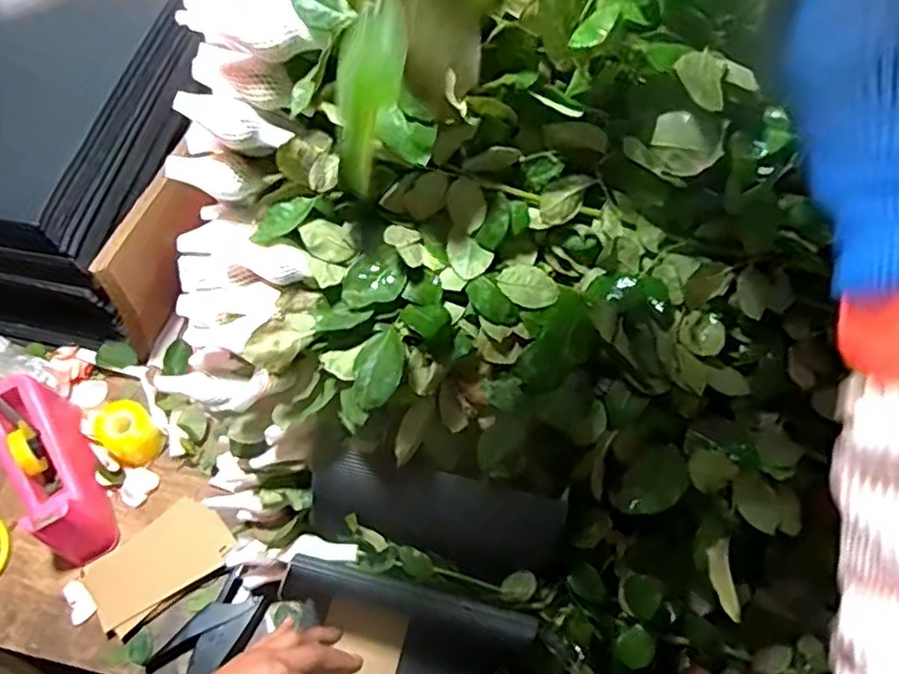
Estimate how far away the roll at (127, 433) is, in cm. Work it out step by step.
Edge pixels: (101, 406), (155, 459)
True span: about 8.9 cm
Apparent span = sqrt((155 - 101)^2 + (459 - 406)^2) = 76 px
Focal length: about 660 px
Distance = focal length * true span / apparent span = 660 * 8.9 / 76 = 77.3 cm
